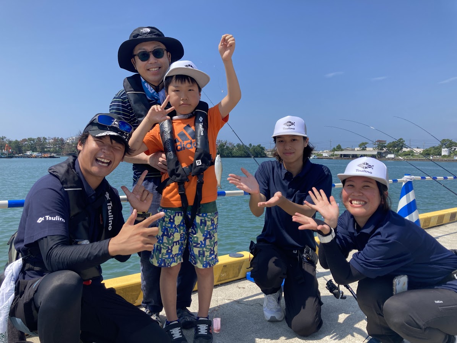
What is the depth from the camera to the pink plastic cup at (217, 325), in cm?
281.6
